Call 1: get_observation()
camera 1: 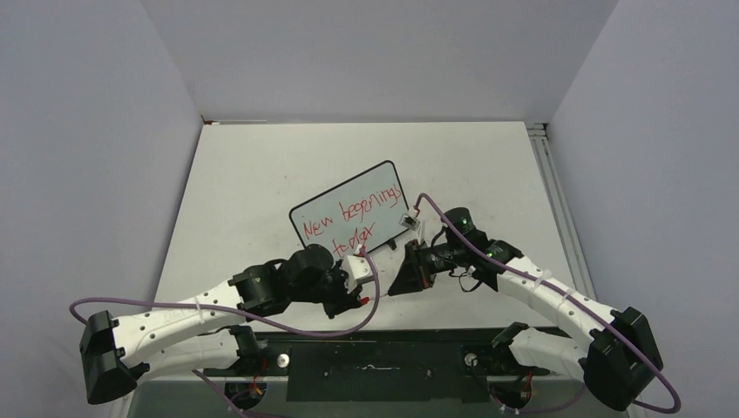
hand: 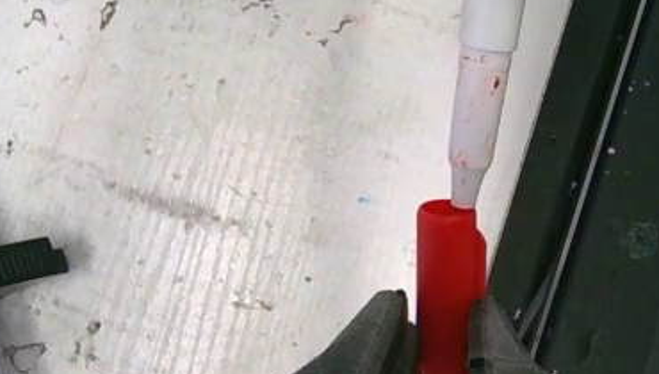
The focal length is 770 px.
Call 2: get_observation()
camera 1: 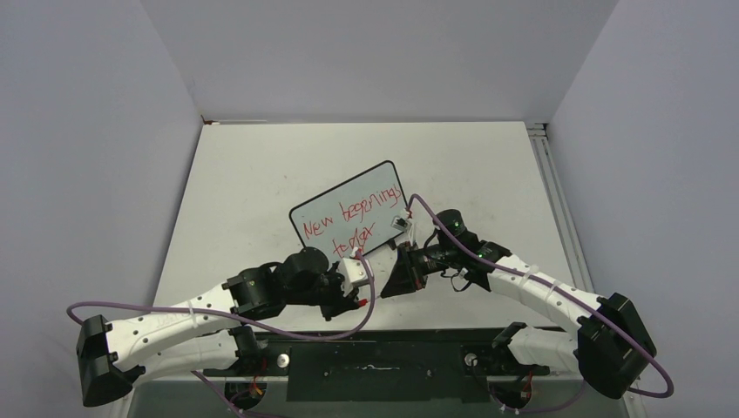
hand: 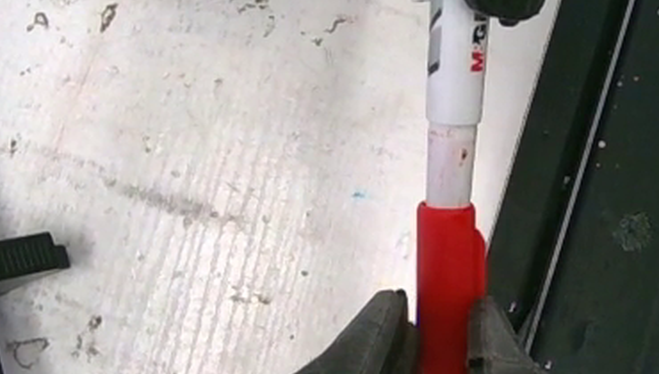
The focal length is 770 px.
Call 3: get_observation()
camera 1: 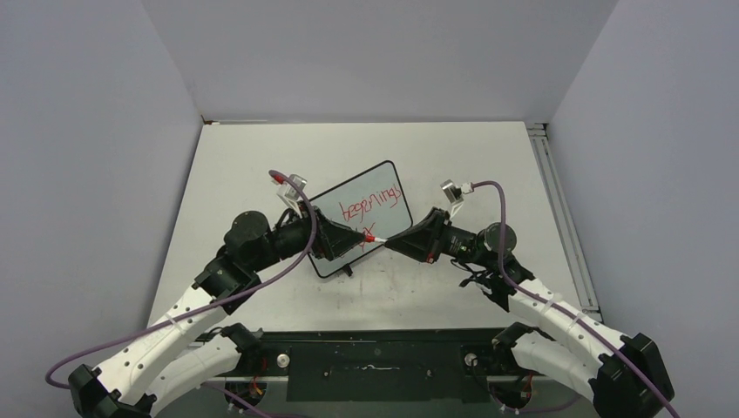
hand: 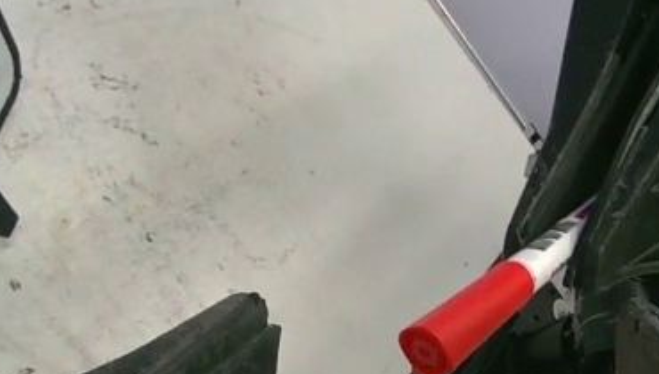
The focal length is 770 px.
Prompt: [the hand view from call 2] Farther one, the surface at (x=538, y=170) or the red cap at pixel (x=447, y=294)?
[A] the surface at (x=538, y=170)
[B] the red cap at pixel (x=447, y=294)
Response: A

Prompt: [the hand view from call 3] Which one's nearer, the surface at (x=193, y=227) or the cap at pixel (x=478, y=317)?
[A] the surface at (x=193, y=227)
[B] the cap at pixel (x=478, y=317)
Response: B

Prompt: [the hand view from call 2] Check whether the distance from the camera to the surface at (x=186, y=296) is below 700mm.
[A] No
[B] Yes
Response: B

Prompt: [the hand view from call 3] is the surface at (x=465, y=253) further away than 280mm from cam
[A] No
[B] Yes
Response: B

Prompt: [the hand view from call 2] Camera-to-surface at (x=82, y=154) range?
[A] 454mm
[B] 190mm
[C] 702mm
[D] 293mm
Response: D

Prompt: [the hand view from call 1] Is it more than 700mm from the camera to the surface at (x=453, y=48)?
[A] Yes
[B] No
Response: B

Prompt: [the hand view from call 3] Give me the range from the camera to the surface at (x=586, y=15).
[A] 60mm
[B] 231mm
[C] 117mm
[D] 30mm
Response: B

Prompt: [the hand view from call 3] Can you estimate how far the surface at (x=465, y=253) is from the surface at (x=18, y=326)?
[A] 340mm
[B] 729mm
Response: A

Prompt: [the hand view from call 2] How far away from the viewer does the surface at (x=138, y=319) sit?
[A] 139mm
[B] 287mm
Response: B

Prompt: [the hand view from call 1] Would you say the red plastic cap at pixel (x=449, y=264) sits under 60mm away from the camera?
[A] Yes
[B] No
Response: B

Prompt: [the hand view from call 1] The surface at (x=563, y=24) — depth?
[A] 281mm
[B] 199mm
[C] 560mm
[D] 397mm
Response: A

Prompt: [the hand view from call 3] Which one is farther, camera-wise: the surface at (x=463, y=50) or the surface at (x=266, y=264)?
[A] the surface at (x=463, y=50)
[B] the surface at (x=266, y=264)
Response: A

